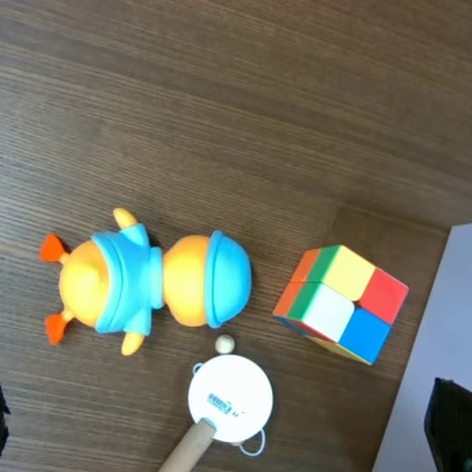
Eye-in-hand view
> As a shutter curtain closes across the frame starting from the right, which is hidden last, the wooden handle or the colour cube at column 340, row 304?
The wooden handle
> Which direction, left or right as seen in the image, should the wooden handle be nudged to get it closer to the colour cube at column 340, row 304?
Right
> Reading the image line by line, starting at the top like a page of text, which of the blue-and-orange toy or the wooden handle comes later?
The wooden handle
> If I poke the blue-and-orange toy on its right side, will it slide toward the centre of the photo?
No
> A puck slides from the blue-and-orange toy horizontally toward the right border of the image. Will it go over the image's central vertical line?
Yes
